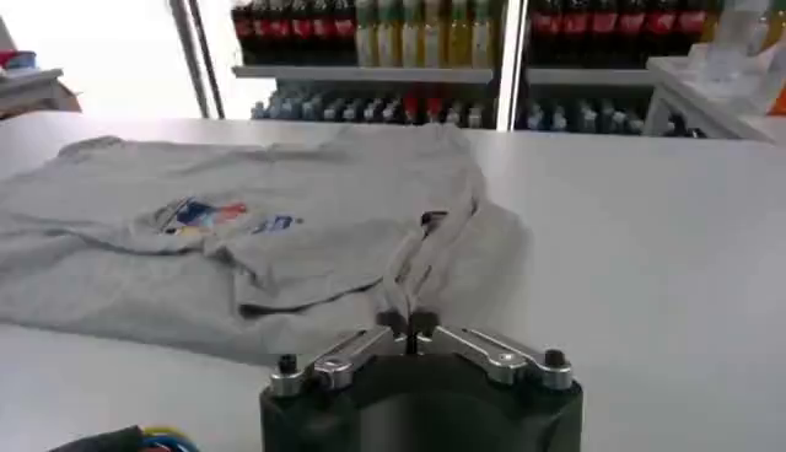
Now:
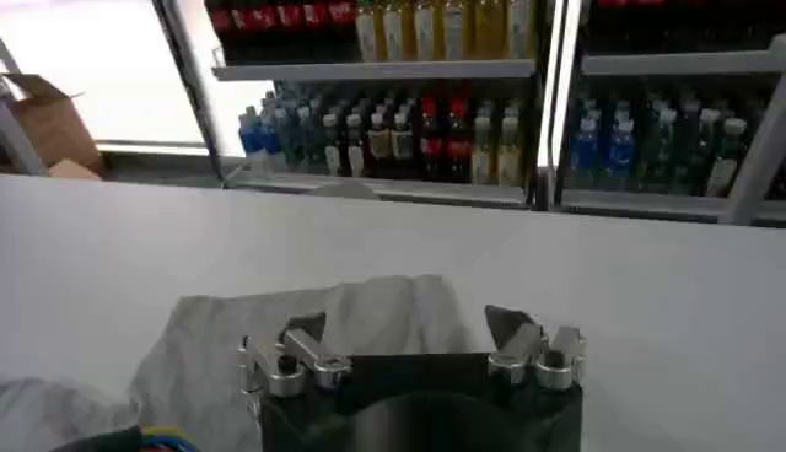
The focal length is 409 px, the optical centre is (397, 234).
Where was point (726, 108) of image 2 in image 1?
[633, 113]
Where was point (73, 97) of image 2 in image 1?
[77, 95]
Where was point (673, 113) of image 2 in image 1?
[594, 114]
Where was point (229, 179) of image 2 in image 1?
hidden
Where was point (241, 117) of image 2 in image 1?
[252, 109]
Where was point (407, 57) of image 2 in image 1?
[394, 64]
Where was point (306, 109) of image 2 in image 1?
[309, 104]
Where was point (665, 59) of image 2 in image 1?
[584, 73]
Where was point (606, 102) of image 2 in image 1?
[547, 107]
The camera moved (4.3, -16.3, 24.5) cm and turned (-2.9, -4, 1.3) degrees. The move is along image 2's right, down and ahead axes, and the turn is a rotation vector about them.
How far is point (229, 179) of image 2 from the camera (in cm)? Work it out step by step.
In image 1: hidden, so can't triangulate
Depth by eye ≈ 134.4 cm
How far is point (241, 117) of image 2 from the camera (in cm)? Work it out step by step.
In image 1: (252, 109)
Lens distortion: small
Without the rotation = (252, 109) rotated by (2.9, 4, -1.3) degrees = (278, 92)
Parallax in x = 278 - 241 = 37 px
Pixels from centre = 278 - 397 = -119 px
Depth = (focal length * move right - pixels from centre * move ahead) / parallax = (409 * 4.3 - (-119) * 24.5) / 37 = (1758.7 - (-2915.5)) / 37 = 4674.2 / 37 = 126.3 cm
